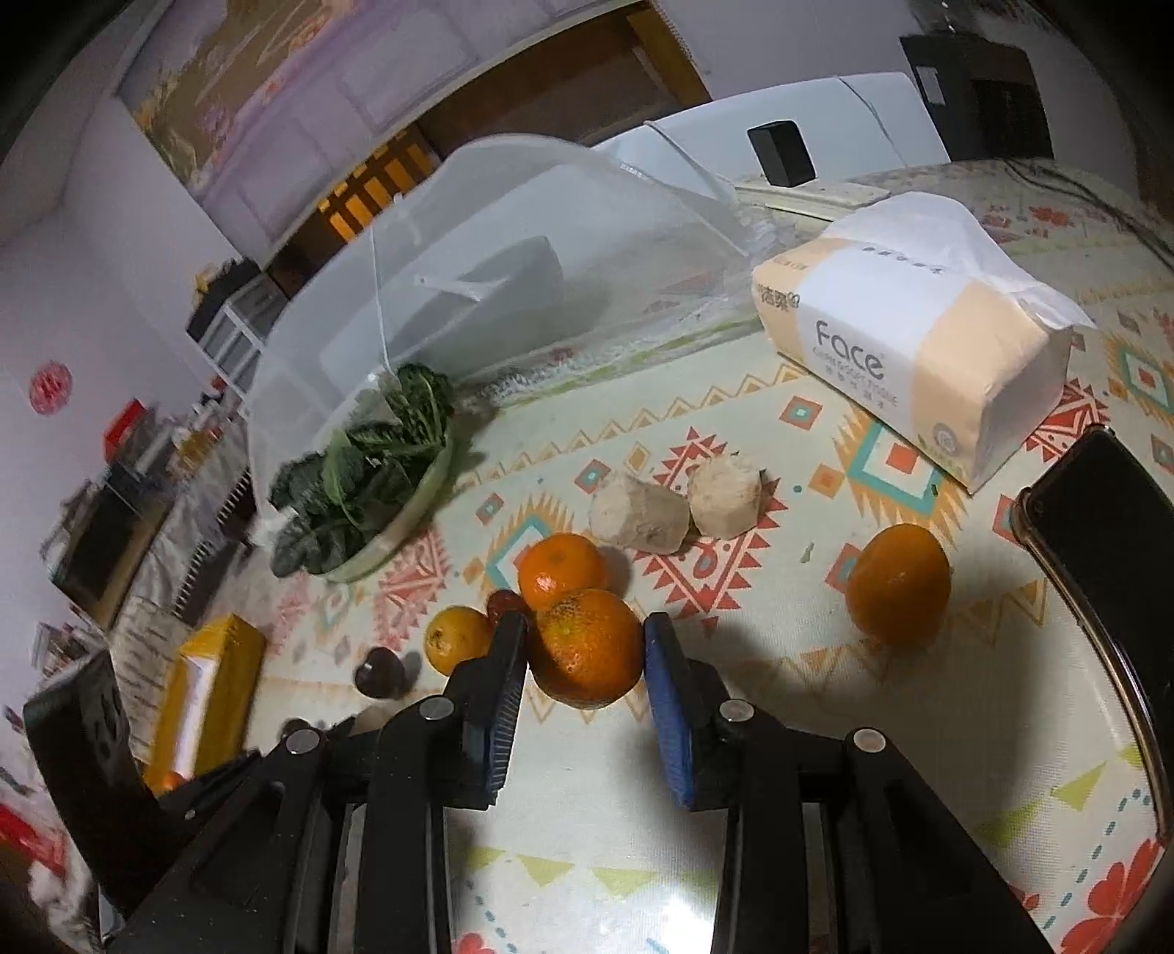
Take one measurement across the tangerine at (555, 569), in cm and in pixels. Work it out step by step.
True size ≈ 3.6 cm
Endpoints: (518, 584), (600, 552)
Apparent size = √((600 − 518)² + (584 − 552)²) = 88 px
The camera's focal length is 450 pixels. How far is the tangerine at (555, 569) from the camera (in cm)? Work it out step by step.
Depth = focal length × true size ÷ apparent size = 450 × 3.6 ÷ 88 = 18.4 cm
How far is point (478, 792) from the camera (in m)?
0.070
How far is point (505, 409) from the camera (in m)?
0.349
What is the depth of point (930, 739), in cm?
9.1
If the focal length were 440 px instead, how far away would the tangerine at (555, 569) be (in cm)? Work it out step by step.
Depth = focal length × true size ÷ apparent size = 440 × 3.6 ÷ 88 = 18.0 cm
